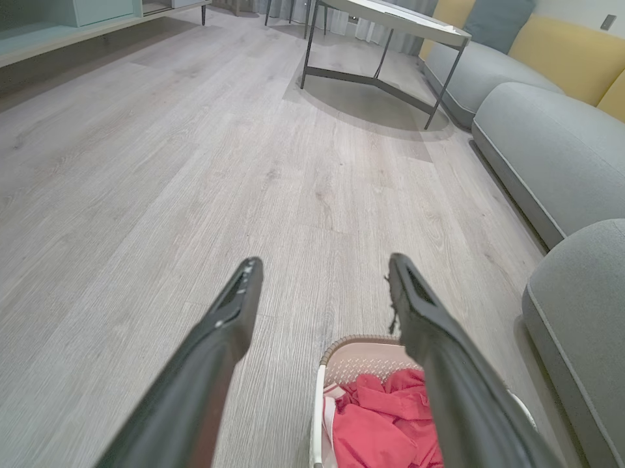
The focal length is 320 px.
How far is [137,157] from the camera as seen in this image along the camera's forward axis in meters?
0.979

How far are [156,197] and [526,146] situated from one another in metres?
1.328

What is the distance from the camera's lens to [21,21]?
3.781 feet

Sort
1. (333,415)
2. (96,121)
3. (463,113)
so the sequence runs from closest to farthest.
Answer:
(333,415), (96,121), (463,113)

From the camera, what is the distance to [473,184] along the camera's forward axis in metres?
1.305

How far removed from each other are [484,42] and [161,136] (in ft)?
8.966

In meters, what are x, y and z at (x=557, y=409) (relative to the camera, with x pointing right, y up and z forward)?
(0.503, -0.364, 0.612)

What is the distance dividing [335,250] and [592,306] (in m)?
0.551

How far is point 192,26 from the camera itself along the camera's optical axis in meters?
2.258

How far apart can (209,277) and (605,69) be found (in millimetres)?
2198

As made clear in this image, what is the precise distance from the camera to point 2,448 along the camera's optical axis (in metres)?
0.440

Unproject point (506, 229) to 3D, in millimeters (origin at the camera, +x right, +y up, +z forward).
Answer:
(692, 16, 1080)

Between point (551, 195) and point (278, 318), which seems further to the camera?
point (551, 195)

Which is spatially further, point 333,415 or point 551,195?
point 551,195

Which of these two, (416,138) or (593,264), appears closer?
(593,264)

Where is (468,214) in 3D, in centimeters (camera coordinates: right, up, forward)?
(56.3, 7.1, 110.7)

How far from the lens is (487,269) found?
2.947 ft

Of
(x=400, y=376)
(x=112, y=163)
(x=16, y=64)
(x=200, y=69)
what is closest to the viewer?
(x=400, y=376)

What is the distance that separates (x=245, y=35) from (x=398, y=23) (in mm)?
1388

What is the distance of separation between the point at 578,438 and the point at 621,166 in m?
0.749

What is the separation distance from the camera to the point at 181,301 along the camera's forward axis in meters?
0.654

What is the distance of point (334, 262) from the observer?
80.9 centimetres

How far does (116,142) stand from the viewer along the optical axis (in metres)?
1.020
